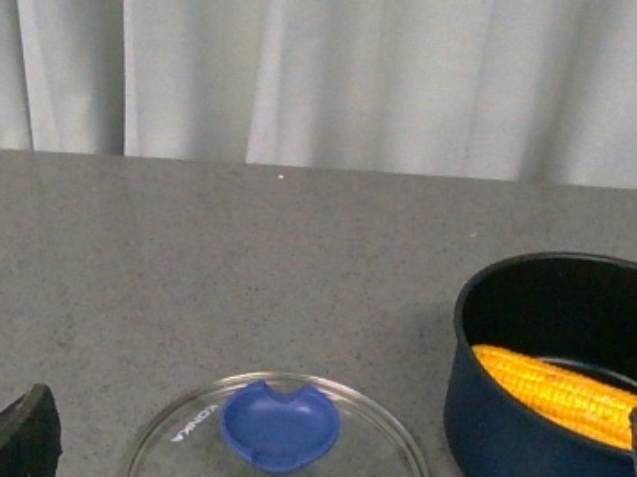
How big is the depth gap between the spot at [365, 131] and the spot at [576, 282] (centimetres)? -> 29.1
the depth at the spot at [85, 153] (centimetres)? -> 76.1
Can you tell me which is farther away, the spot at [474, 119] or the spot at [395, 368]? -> spot at [474, 119]
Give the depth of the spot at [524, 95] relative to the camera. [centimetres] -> 71.0
